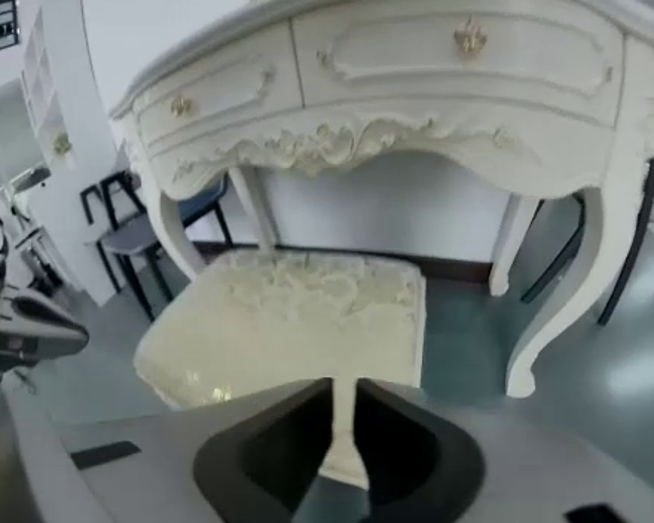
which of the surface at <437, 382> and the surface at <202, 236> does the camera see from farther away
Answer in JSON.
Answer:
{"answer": "surface at <202, 236>"}
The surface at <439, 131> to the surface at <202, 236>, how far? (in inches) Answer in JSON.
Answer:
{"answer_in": 53.8}
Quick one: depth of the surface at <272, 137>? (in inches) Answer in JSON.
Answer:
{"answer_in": 12.1}
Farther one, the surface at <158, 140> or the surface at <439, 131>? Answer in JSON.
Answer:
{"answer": "surface at <158, 140>"}
